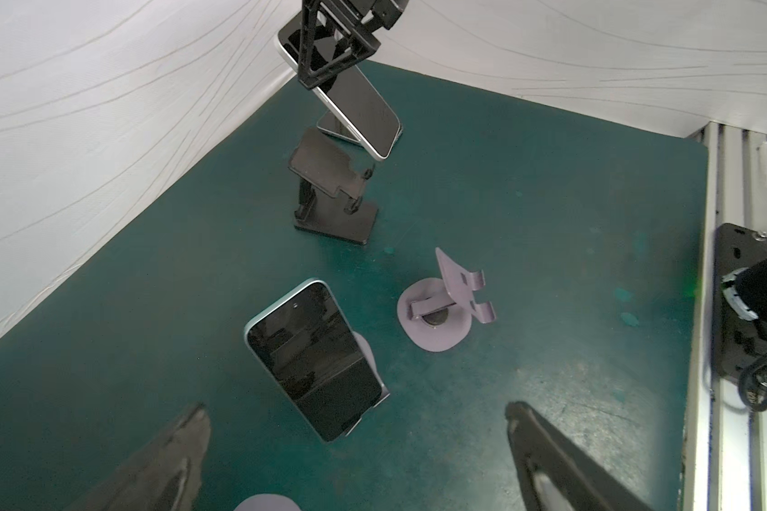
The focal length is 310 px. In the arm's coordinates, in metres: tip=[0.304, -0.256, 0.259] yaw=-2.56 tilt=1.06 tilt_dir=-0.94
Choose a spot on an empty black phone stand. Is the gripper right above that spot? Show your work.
Empty black phone stand: at (332, 194)
Where the gripper would land: (378, 453)
Error right in the picture ≈ -0.039 m
Error up in the picture ≈ 0.242 m
Picture right, in the arm's axes = (cos(yaw), sin(yaw)) = (cos(-2.56), sin(-2.56)) = (-0.836, -0.549)
Picture up, in the arm's axes = (-sin(yaw), cos(yaw)) = (0.549, -0.836)
Move = error right × picture right + error up × picture up = -0.039 × (-0.836, -0.549) + 0.242 × (0.549, -0.836) = (0.165, -0.181) m
Goal = tip + move = (0.304, -0.256) + (0.165, -0.181) = (0.469, -0.437) m
Distance to move = √(0.165² + (-0.181)²) = 0.245 m
Lined up (within 0.02 m)? 0.245 ≥ 0.02, so no
